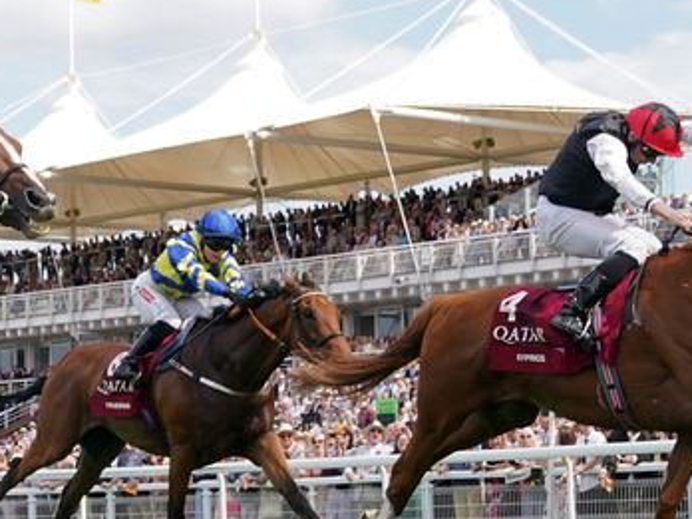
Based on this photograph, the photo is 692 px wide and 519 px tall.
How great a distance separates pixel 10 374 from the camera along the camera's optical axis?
142ft

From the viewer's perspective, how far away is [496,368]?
10.2 meters

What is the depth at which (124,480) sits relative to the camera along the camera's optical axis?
18414mm

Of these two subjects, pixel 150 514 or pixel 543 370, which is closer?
pixel 543 370

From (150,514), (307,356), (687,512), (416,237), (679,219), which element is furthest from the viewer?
(416,237)

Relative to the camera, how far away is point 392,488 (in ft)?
34.1

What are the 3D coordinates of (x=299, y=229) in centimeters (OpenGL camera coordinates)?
(-98, 63, -4305)

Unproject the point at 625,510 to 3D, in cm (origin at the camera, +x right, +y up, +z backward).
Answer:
(191, -171, -1408)

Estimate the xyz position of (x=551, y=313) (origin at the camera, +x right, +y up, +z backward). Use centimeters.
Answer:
(99, -26, -992)

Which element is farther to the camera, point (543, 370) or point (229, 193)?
point (229, 193)

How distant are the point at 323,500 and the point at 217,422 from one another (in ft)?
14.1

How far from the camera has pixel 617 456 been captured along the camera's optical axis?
47.1ft

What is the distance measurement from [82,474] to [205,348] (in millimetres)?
1444

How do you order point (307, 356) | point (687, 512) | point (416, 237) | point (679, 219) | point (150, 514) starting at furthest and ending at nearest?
point (416, 237)
point (150, 514)
point (687, 512)
point (307, 356)
point (679, 219)

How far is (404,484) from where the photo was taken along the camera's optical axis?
408 inches

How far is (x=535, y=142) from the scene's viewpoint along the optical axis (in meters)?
40.1

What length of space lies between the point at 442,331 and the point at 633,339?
4.32ft

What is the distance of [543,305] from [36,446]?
4565mm

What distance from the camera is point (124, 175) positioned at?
44.7 metres

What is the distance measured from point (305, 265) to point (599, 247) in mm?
30138

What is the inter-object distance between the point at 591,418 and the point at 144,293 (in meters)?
4.03

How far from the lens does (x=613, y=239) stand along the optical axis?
10.1 meters

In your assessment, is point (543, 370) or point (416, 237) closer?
point (543, 370)
